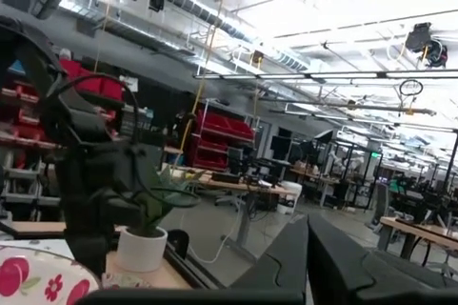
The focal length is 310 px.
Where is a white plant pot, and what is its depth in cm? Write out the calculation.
Location: (140, 253)
Opposite edges: (141, 236), (141, 272)
Size in pixels = 272 - 236 = 36 px
Real size ≈ 7.3 cm
Distance from the camera = focal length · real size / size in pixels = 310 · 7.3 / 36 = 62.9 cm
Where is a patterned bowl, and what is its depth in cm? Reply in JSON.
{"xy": [28, 282], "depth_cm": 17.4}
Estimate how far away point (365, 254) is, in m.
0.07
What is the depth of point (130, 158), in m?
0.48
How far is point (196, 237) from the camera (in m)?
3.31
